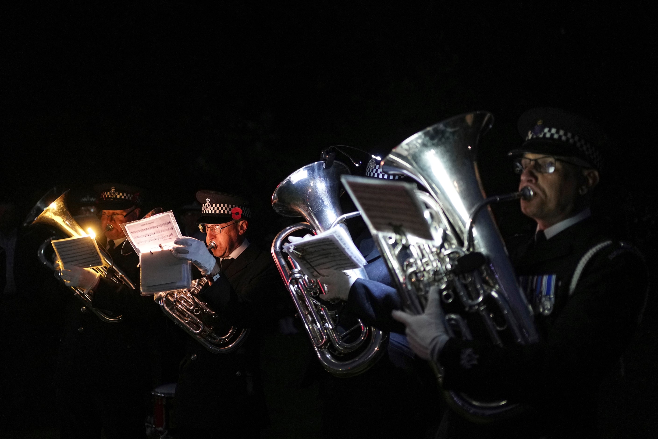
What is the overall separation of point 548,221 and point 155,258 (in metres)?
2.28

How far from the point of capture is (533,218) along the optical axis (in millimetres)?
2256

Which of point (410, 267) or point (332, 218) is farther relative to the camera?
point (332, 218)

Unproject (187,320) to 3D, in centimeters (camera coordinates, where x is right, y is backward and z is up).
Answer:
(-94, -365, -67)

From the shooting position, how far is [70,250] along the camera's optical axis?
392 centimetres

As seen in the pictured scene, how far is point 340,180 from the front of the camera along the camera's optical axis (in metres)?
3.39

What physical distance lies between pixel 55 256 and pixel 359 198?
10.9 feet

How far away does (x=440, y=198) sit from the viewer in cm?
206

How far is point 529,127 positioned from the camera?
2.31 metres

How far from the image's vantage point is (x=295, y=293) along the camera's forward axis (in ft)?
10.3

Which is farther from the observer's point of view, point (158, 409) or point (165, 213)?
point (158, 409)

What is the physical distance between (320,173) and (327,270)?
0.74 m

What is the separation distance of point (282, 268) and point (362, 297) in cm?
73

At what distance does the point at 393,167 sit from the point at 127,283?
8.93ft

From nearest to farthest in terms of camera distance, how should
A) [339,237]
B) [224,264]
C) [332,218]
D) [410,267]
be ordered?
[410,267]
[339,237]
[332,218]
[224,264]

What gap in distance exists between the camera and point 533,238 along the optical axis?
7.59 ft

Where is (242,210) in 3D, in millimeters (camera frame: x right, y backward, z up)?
(-613, -3879, 60)

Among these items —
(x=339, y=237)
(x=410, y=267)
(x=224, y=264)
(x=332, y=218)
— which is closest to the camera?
(x=410, y=267)

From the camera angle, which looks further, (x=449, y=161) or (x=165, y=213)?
(x=165, y=213)

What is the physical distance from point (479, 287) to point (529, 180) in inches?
20.9

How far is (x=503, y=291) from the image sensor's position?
1.93 metres

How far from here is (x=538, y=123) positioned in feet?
7.38

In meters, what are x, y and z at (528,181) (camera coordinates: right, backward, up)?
(0.80, -2.18, 0.15)
